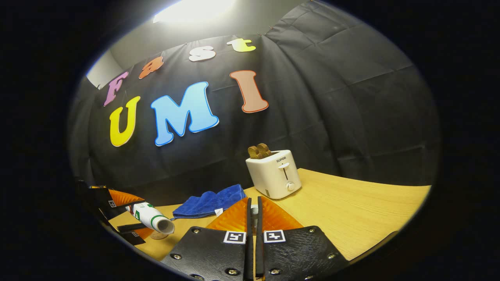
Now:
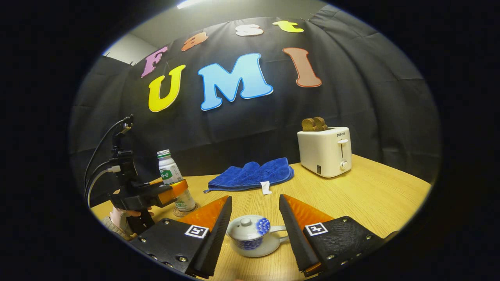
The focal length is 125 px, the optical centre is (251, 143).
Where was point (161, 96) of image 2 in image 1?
[120, 130]
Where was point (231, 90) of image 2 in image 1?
[180, 124]
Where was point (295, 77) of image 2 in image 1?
[241, 103]
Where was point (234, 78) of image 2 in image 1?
[183, 111]
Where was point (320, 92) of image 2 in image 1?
[268, 114]
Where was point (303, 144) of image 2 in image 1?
[252, 171]
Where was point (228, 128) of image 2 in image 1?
[181, 161]
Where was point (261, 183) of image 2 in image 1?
[215, 210]
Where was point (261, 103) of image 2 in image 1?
[210, 134]
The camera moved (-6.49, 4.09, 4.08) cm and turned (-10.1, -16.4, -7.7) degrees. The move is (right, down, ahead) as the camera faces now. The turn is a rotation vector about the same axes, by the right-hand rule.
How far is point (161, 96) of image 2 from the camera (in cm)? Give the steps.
Same point in image 1: (120, 130)
Lens distortion: too large to triangulate
Estimated depth ≈ 54.7 cm
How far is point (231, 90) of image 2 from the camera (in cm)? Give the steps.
Same point in image 1: (180, 124)
Lens distortion: too large to triangulate
Estimated depth ≈ 53.2 cm
